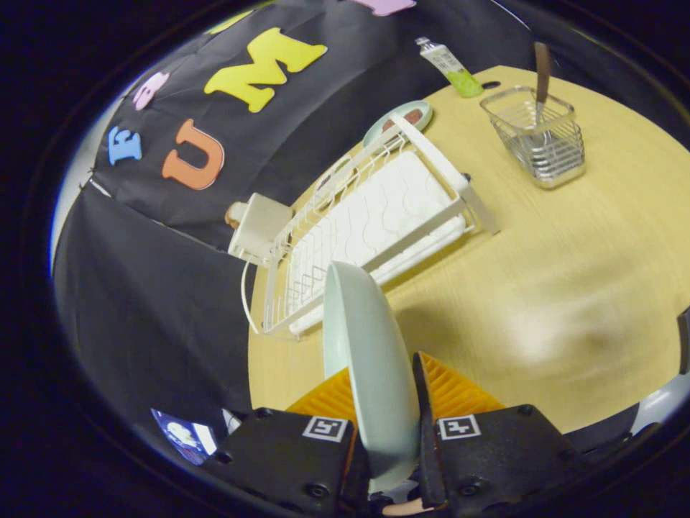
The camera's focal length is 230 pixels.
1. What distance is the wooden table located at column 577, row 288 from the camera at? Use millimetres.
115 millimetres
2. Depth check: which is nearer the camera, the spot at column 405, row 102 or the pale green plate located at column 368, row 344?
The pale green plate located at column 368, row 344
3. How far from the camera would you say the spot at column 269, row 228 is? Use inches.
24.9 inches
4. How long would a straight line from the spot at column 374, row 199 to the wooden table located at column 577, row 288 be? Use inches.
13.6 inches
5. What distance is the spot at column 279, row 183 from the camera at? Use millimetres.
841 millimetres
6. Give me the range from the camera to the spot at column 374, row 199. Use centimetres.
39.5 centimetres
